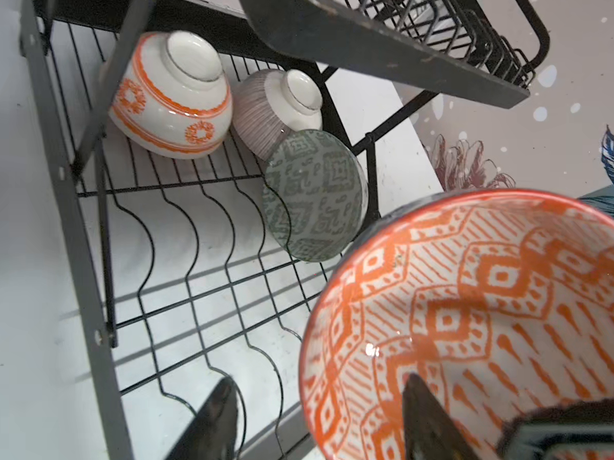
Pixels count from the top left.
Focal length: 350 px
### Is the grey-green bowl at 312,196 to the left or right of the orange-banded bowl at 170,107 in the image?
Right.

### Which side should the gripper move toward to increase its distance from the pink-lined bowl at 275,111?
Right.

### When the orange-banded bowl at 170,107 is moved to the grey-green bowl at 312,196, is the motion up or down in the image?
Down.

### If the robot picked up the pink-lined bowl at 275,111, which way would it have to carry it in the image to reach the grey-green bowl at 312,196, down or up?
Down.

